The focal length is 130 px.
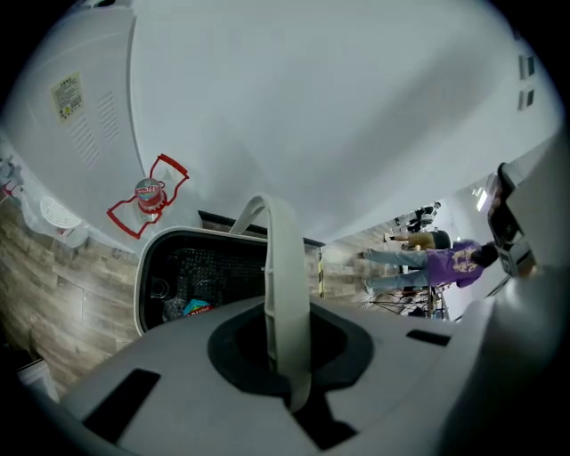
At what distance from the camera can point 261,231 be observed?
0.880 m

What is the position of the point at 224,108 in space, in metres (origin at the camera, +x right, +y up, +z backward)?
(-0.138, 0.275, -0.232)

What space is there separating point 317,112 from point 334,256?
4.164 feet

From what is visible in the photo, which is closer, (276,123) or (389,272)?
(276,123)

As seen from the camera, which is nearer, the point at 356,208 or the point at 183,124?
the point at 183,124

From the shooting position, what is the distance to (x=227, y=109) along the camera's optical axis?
23.7cm

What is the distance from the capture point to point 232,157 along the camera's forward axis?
0.365 metres

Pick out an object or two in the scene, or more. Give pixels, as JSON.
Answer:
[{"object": "thin white bail handle", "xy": [280, 286]}]

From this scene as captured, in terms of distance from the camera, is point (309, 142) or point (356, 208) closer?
point (309, 142)

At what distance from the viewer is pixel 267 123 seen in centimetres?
27.6

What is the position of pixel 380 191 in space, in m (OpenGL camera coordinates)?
(0.401, 0.151, -0.485)

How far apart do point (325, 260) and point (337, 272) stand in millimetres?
218

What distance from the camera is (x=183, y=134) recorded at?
0.901 feet

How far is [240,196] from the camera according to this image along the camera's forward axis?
1.796 feet

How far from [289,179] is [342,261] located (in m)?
1.209

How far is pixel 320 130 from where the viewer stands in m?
0.289

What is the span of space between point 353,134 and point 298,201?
0.342 metres

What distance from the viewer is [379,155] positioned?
332 mm
